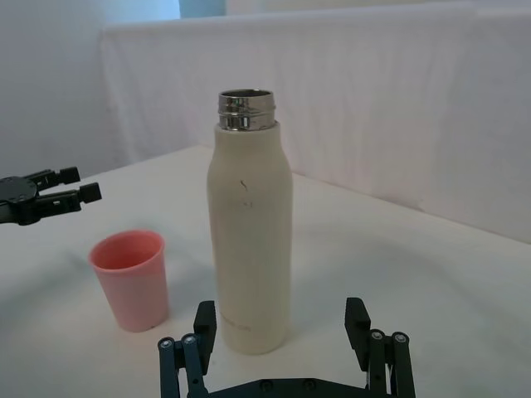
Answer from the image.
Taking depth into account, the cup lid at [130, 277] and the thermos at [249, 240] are 12.1 cm apart.
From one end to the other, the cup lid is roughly 10.0 cm.
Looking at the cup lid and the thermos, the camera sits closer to the thermos.
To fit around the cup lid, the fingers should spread 5.6 cm.
